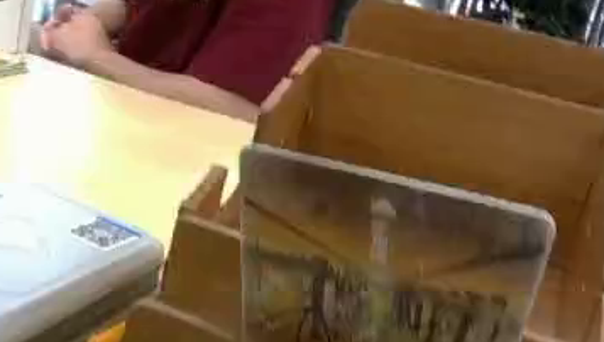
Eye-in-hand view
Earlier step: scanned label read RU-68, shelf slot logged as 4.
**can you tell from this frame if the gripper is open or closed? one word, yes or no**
No

**Checking: how far is the card @ column 391, row 280 from my camera right now? Roughly is fine. Tell me briefly.**
13 cm or so.

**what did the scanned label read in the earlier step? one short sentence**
The scanned label read RU-68.

**Looking at this photo, what's the depth of the surface at column 442, row 310? Roughly is fine. Tell me briefly.**
Maybe 13 cm.

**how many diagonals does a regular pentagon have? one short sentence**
A regular pentagon has five diagonals.

**camera distance: the surface at column 205, row 273 less than the surface at column 330, row 242?**
no

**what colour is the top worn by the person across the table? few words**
Dark red / maroon

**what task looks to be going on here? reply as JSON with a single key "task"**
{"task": "putting a card into or taking it out of a tiered holder"}

